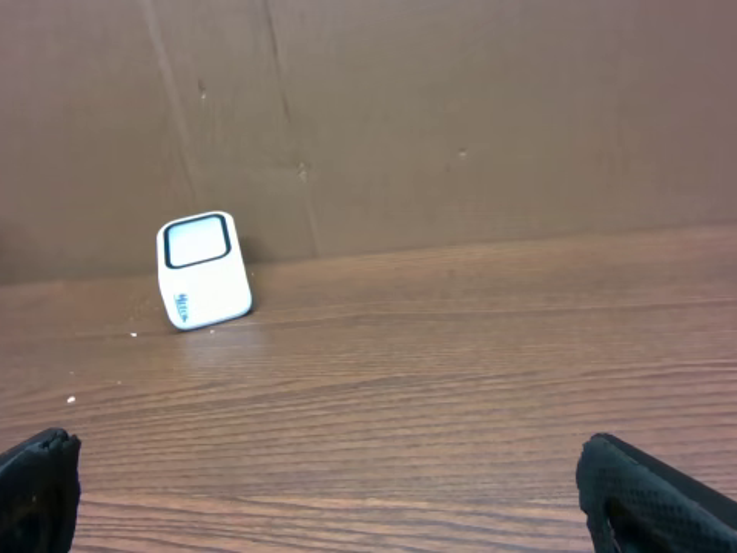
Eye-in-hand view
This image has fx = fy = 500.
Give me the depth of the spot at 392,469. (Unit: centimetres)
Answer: 32.6cm
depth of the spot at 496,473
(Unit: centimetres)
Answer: 31.3cm
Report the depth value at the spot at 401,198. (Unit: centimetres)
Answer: 61.5cm
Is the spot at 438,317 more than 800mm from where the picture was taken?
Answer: No
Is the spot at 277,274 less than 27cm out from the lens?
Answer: No
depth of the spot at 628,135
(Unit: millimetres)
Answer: 554mm
